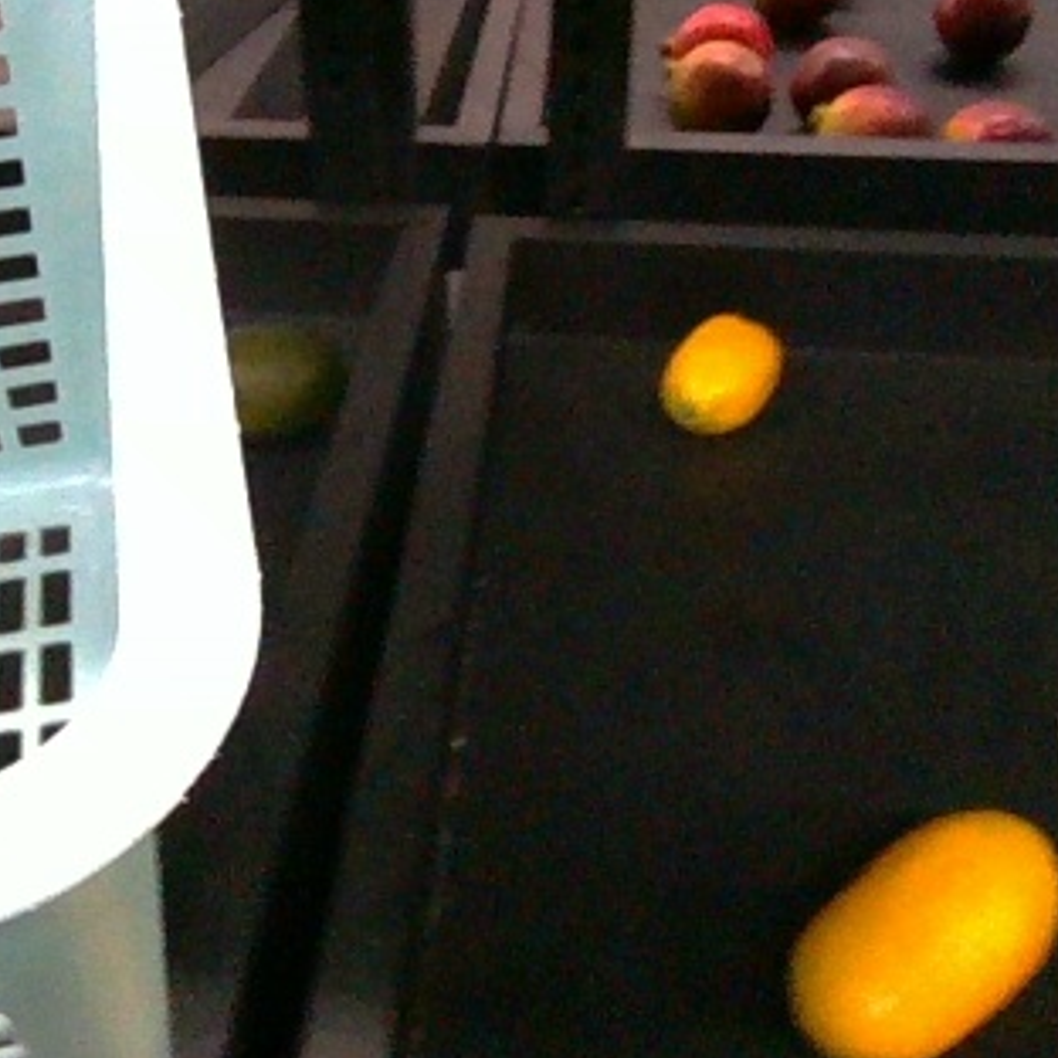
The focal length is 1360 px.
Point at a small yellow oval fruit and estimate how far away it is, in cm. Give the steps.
Position in the image: (723, 367)
Endpoints: (677, 353), (768, 399)
Size in the image = √((768 − 677)² + (399 − 353)²) = 102 px
Physical size ≈ 5.5 cm
Depth = focal length × physical size / size in the image = 1360 × 5.5 / 102 = 73.3 cm
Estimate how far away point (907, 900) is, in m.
0.432
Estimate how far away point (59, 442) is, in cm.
43.9
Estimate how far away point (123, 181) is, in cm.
24.5
